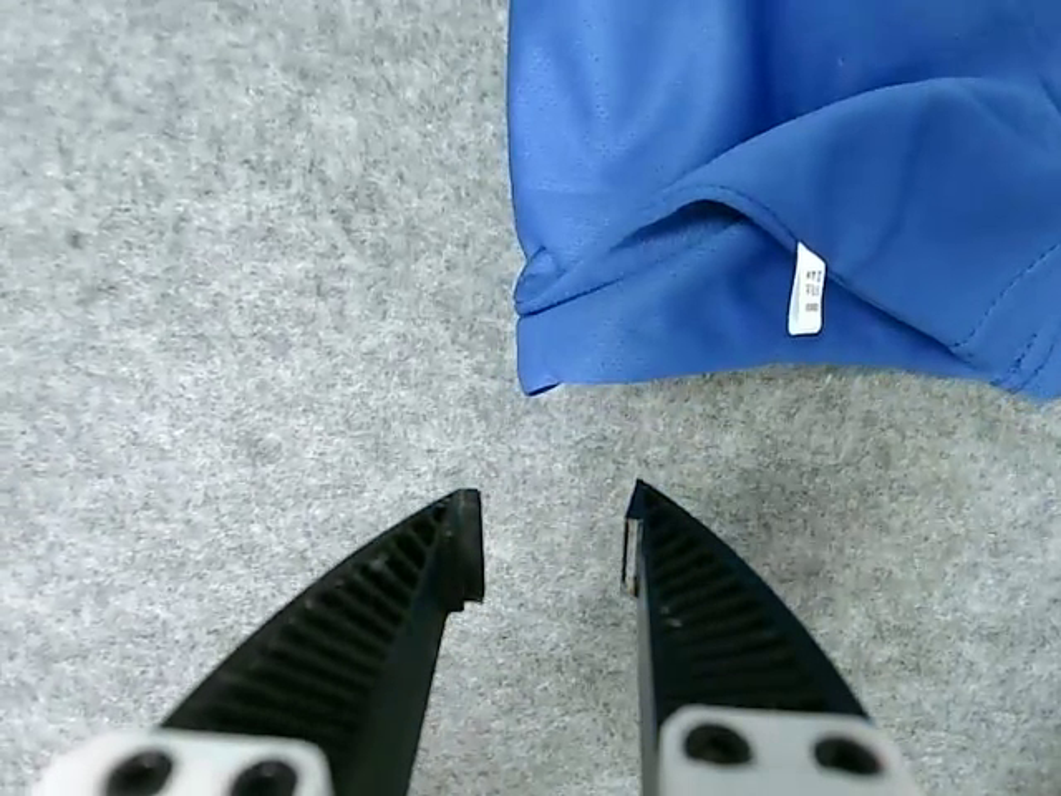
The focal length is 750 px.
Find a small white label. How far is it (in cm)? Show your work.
Position in the image: (808, 292)
Edge pixels: (803, 335), (810, 250)
Apparent span = sqrt((810 - 803)^2 + (335 - 250)^2) = 85 px
Real span ≈ 2.2 cm
Depth = focal length * real span / apparent span = 750 * 2.2 / 85 = 19.4 cm
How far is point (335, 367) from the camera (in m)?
0.211
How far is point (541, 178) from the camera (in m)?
0.188
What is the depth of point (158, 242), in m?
0.198
